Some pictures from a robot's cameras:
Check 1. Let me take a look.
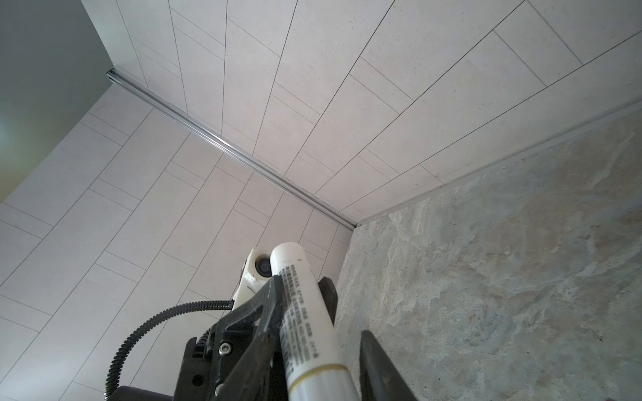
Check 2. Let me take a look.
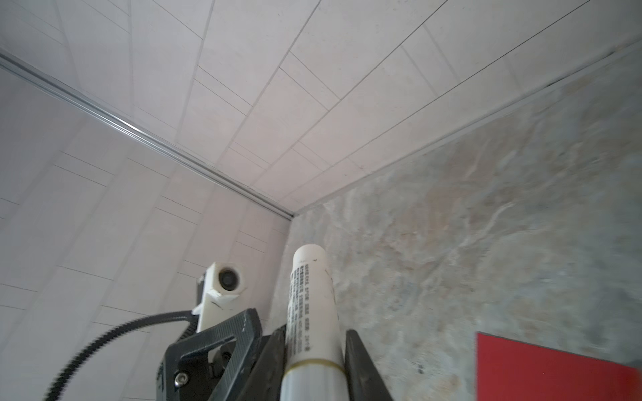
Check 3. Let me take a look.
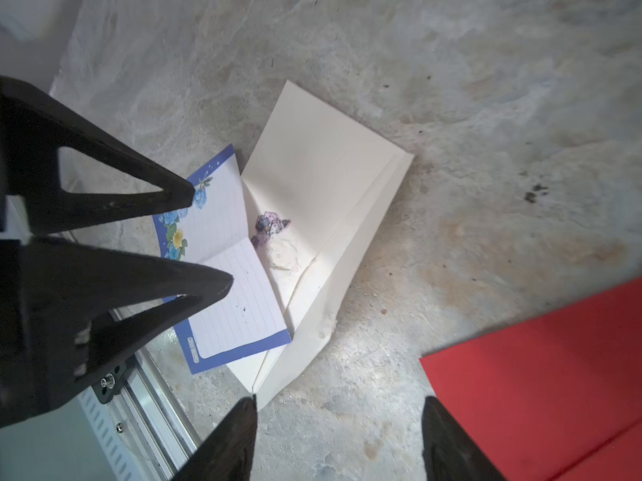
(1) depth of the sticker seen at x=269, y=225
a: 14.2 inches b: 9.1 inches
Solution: b
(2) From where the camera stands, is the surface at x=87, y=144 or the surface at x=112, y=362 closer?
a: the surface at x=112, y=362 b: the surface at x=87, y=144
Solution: a
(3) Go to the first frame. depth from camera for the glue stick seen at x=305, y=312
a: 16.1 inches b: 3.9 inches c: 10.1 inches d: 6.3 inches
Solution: b
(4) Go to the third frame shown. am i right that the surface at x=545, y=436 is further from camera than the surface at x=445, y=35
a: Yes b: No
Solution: b
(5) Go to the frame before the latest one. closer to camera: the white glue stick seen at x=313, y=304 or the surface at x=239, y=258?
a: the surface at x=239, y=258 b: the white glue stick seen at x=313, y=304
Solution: b
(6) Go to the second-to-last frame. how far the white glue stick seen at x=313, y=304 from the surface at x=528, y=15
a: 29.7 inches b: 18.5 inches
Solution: b
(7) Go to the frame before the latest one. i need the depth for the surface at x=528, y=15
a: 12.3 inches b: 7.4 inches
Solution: a
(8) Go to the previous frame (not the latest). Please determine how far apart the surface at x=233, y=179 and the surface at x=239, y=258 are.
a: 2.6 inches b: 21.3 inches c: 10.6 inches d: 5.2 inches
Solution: c
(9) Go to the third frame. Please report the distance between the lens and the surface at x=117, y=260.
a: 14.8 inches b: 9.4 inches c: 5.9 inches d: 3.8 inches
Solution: d
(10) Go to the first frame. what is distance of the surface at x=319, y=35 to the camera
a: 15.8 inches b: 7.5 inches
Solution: a
